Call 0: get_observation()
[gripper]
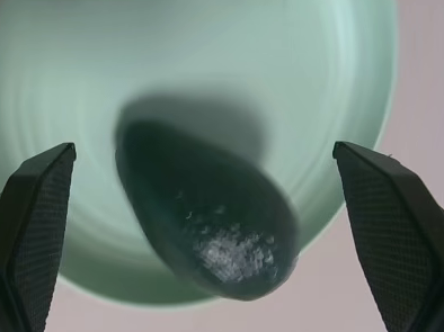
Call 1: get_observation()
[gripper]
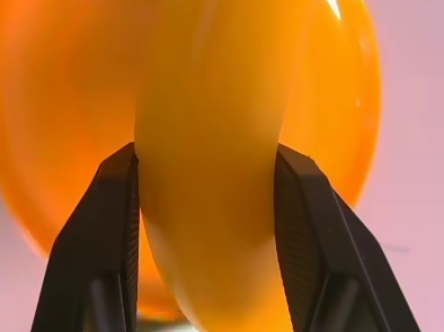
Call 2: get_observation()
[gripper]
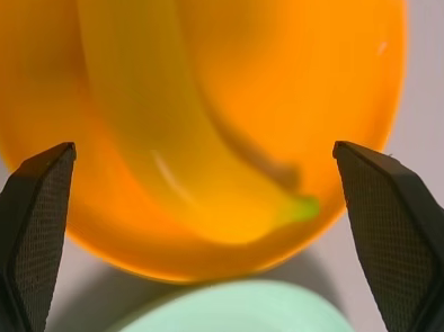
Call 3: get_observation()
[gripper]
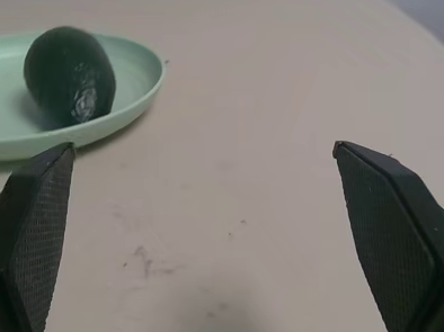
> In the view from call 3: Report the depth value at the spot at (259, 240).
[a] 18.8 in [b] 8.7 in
b
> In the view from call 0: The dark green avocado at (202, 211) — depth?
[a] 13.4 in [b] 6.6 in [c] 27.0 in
b
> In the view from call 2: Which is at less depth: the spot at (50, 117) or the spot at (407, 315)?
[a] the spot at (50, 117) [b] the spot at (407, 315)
b
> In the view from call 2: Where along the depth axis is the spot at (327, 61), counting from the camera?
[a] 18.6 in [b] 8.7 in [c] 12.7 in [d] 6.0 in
b
